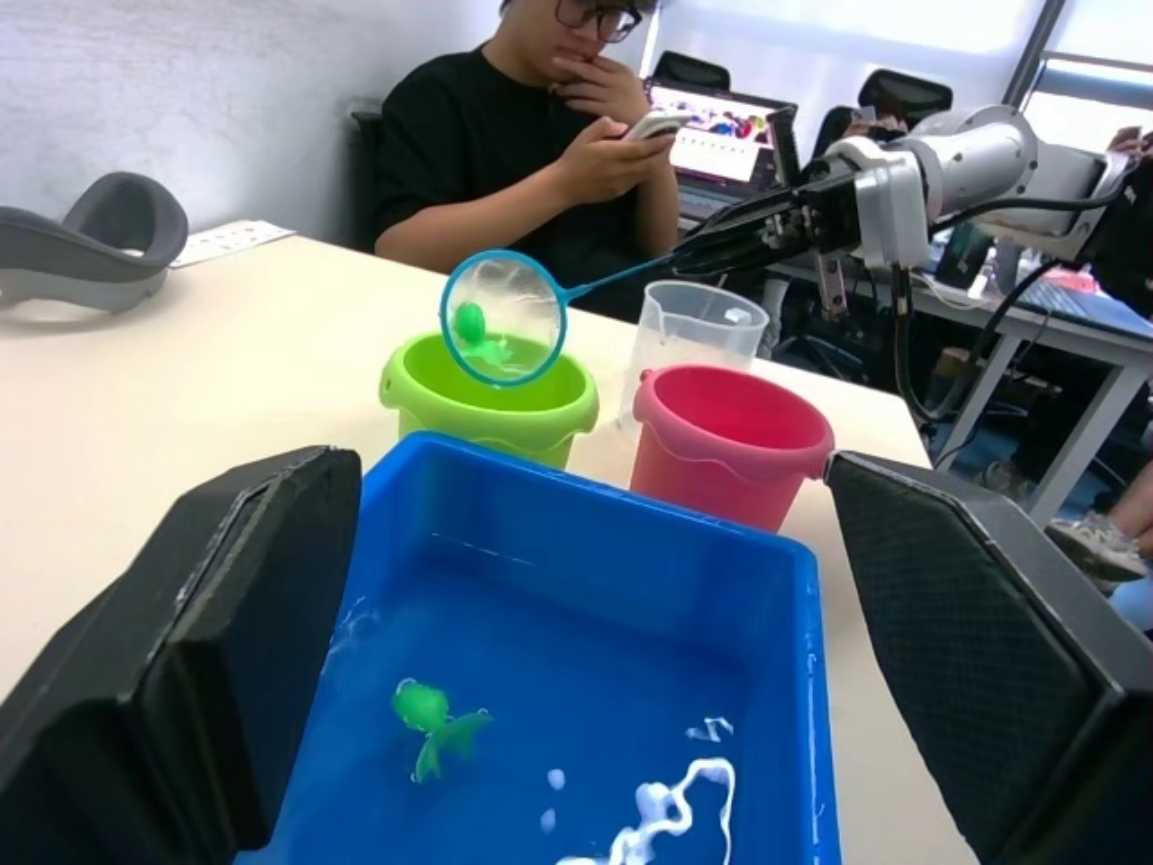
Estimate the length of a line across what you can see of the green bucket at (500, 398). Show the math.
Actual size ≈ 11.5 cm
Edge pixels: (382, 376), (595, 417)
Size in the image = √((595 − 382)² + (417 − 376)²) = 217 px
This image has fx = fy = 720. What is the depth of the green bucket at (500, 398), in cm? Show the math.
Distance = focal length × actual size ÷ size in the image = 720 × 11.5 ÷ 217 = 38.2 cm
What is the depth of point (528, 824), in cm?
24.8
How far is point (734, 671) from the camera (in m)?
0.325
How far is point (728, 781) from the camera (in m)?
0.277
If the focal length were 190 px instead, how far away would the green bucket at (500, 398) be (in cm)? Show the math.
Distance = focal length × actual size ÷ size in the image = 190 × 11.5 ÷ 217 = 10.1 cm
